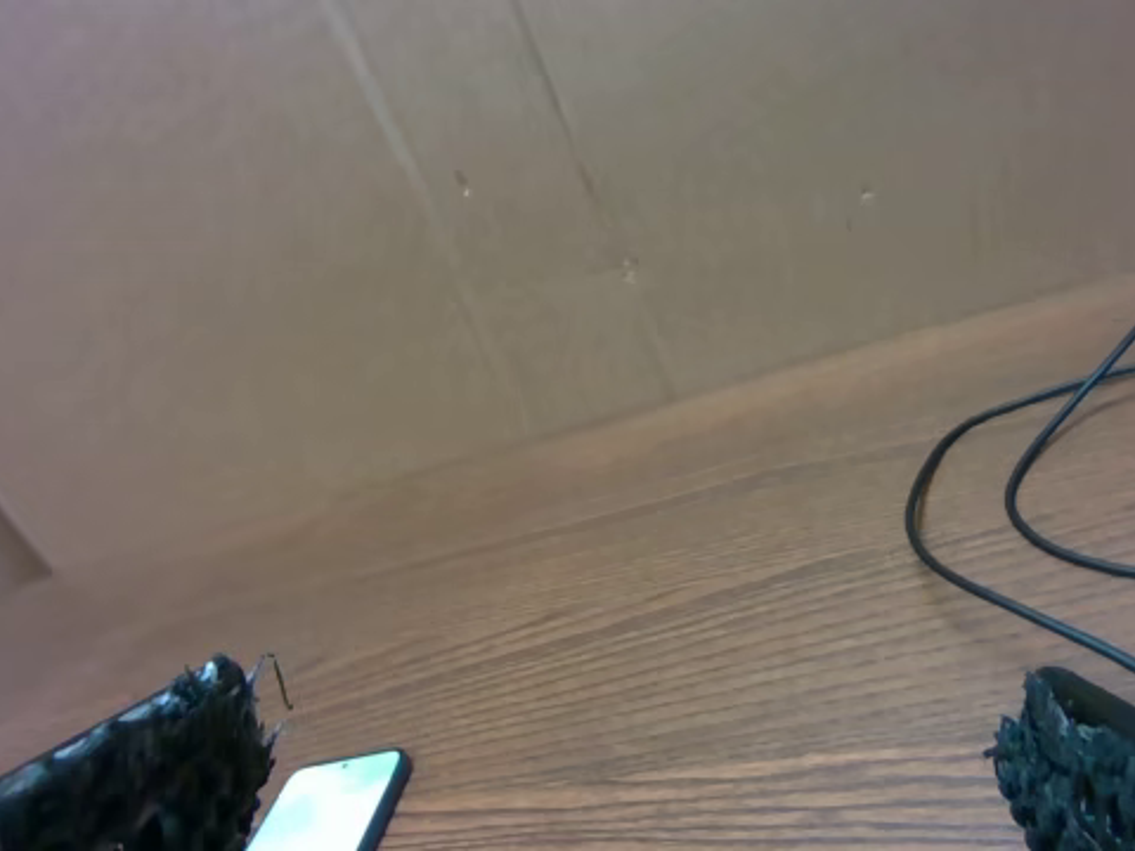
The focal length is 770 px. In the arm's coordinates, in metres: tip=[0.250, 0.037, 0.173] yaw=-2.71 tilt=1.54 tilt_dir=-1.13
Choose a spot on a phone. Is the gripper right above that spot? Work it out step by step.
Phone: at (339, 795)
Spot straight below the gripper: below the picture
Offset right in the picture ≈ -0.239 m
Offset up in the picture ≈ 0.185 m
Picture right, in the arm's axes = (cos(yaw), sin(yaw)) = (cos(-2.71), sin(-2.71)) = (-0.908, -0.418)
Picture up, in the arm's axes = (-sin(yaw), cos(yaw)) = (0.418, -0.908)
Move = offset right × picture right + offset up × picture up = -0.239 × (-0.908, -0.418) + 0.185 × (0.418, -0.908) = (0.294, -0.068) m
New position = tip + move = (0.250, 0.037) + (0.294, -0.068) = (0.544, -0.031) m
Length of the move = √(0.294² + (-0.068)²) = 0.302 m
Lined up (within 0.02 m)? 0.302 ≥ 0.02, so no
